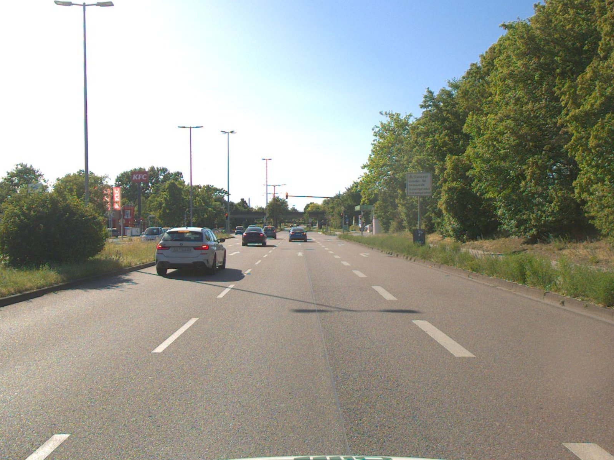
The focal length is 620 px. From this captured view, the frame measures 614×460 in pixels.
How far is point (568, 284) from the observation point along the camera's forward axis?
1293 cm

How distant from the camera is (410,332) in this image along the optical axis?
9.04 metres

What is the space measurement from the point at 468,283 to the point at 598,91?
7.38 m

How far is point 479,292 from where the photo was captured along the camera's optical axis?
48.4 feet

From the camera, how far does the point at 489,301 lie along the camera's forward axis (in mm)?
12993

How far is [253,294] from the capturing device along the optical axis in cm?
1399

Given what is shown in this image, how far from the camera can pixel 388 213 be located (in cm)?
7250

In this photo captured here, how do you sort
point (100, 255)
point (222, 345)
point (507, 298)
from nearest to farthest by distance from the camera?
1. point (222, 345)
2. point (507, 298)
3. point (100, 255)

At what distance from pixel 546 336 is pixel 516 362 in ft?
6.74

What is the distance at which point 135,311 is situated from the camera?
10793 mm

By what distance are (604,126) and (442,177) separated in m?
19.4

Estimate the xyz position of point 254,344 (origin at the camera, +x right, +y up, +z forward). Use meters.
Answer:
(-0.68, -1.40, 7.95)

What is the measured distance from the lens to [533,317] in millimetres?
10752

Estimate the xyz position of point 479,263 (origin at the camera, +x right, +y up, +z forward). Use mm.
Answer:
(5419, -1010, 19393)

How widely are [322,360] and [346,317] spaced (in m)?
3.47

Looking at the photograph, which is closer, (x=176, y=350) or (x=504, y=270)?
(x=176, y=350)

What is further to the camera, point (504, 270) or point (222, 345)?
point (504, 270)

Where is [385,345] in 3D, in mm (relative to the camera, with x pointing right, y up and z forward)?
(1008, -1423, 7970)

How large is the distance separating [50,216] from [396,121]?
57.8 m

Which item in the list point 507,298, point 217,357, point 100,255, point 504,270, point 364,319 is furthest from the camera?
point 100,255

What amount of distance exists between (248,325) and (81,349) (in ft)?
9.11

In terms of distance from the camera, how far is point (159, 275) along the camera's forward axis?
1906 centimetres

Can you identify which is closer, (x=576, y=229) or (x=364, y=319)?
(x=364, y=319)
